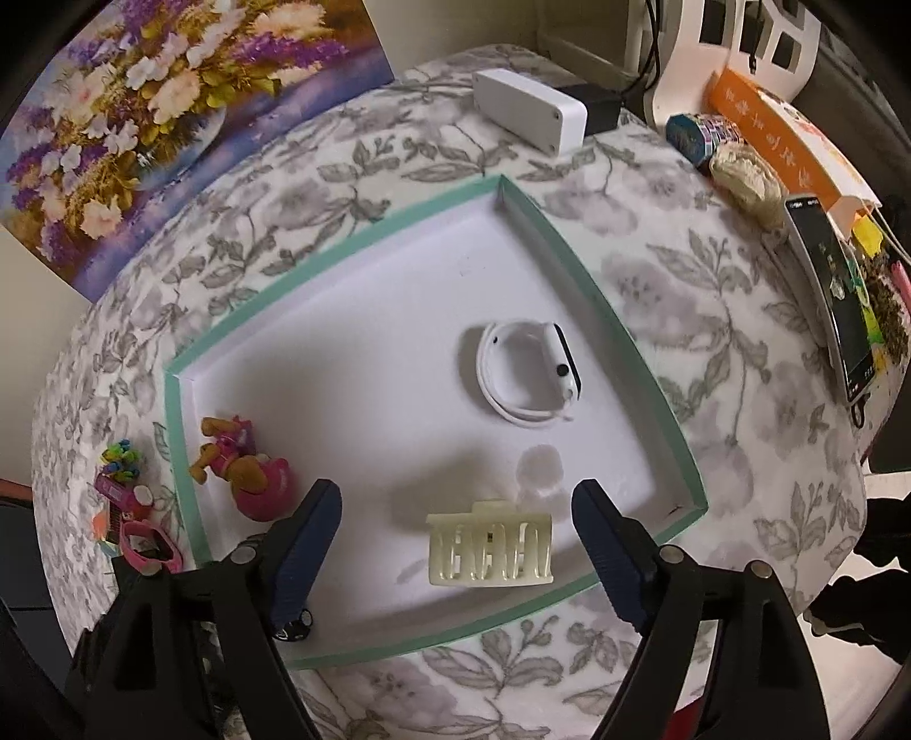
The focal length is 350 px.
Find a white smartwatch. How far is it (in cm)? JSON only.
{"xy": [548, 335], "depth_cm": 15.5}
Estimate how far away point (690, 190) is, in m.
0.201
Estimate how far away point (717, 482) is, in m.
0.153
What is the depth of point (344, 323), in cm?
21.2
